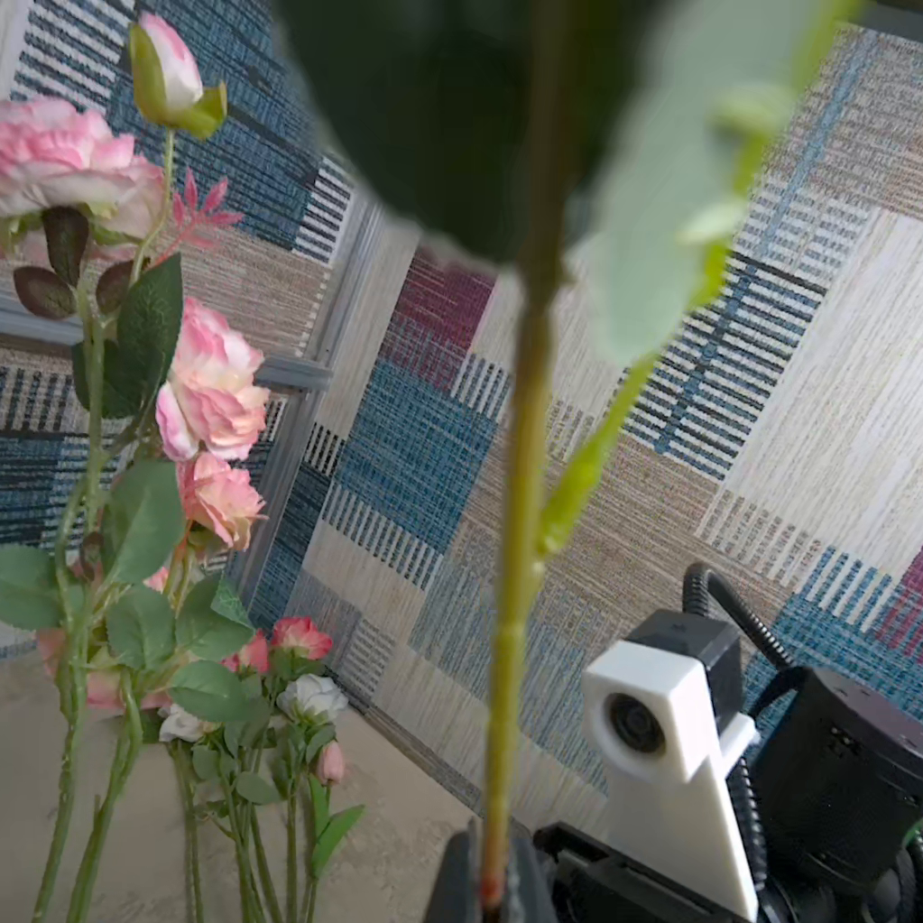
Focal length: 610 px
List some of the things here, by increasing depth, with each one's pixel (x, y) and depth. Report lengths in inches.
- pink artificial flower: [183, 88], 9.1 in
- pink artificial flower: [210, 396], 9.4 in
- pink artificial flower: [103, 685], 11.6 in
- pink artificial flower: [221, 497], 11.8 in
- pink artificial flower: [329, 768], 28.3 in
- white artificial flower: [311, 696], 30.9 in
- pink artificial flower: [299, 636], 34.9 in

